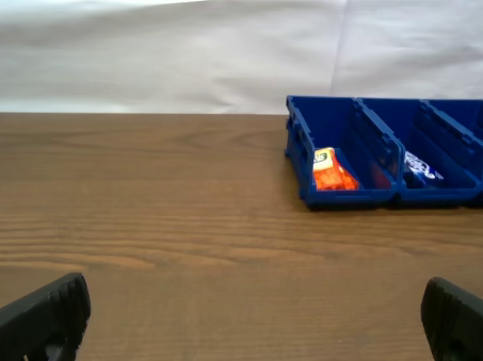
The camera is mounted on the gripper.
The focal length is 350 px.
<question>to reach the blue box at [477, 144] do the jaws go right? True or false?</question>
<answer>True.</answer>
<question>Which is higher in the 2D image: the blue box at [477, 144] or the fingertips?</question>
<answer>The blue box at [477, 144] is higher in the 2D image.</answer>
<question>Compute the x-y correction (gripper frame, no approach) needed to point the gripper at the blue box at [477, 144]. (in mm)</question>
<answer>It's 230 millimeters right and 67 millimeters down in the gripper's frame.</answer>
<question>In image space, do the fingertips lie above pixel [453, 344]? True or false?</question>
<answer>True.</answer>
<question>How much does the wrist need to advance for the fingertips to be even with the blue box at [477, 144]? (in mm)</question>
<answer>Close to 290 millimeters.</answer>
